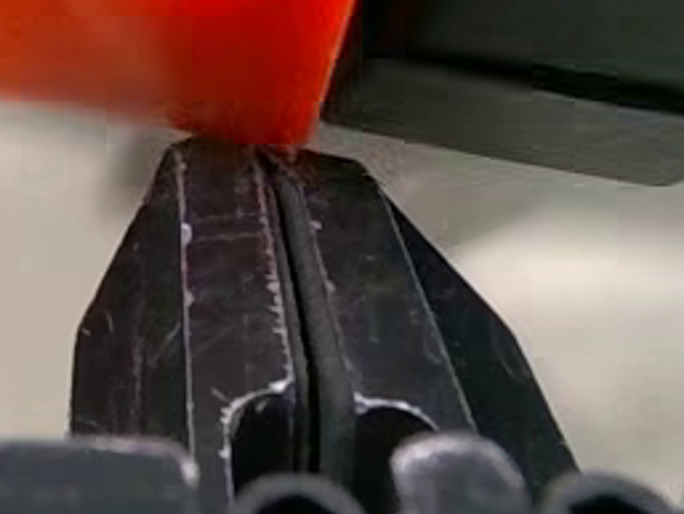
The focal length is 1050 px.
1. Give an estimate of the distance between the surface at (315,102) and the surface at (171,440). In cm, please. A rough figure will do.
3 cm
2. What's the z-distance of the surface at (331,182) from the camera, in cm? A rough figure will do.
8 cm
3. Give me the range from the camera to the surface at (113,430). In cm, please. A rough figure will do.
6 cm
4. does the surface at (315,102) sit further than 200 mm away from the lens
no
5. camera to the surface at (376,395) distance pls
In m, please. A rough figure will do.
0.06 m
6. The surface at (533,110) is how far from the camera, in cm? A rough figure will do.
9 cm
